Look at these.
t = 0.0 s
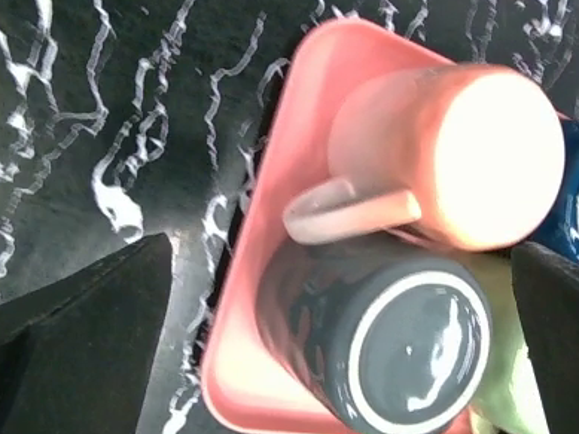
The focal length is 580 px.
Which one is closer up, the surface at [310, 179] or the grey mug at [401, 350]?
grey mug at [401, 350]

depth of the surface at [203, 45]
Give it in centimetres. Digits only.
27.9

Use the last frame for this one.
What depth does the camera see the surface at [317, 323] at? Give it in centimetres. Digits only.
24.2

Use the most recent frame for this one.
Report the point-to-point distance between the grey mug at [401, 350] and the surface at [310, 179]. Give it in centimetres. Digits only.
10.7

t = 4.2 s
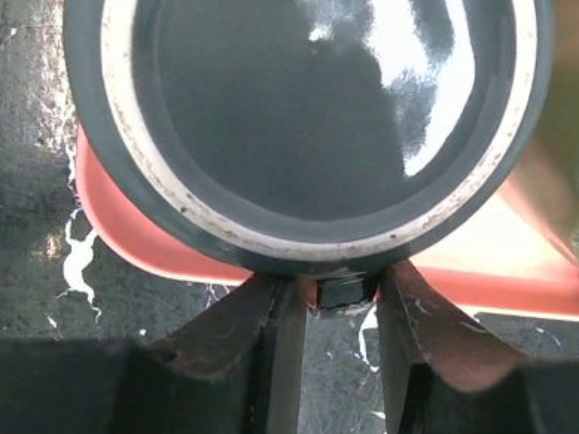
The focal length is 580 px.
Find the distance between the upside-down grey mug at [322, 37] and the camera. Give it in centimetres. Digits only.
9.1

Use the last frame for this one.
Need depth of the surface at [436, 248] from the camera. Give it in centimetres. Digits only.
20.5

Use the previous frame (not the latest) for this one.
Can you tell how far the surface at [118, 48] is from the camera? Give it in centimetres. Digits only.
26.6

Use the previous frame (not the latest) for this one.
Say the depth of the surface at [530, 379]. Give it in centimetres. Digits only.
26.6

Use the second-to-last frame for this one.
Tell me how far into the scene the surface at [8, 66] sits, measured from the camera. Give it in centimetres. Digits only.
25.3

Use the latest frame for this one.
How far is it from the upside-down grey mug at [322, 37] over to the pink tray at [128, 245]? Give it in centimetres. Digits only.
11.6

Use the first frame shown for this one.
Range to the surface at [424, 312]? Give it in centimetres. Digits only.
24.0

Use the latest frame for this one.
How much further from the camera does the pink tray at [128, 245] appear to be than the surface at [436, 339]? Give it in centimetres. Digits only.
10.4

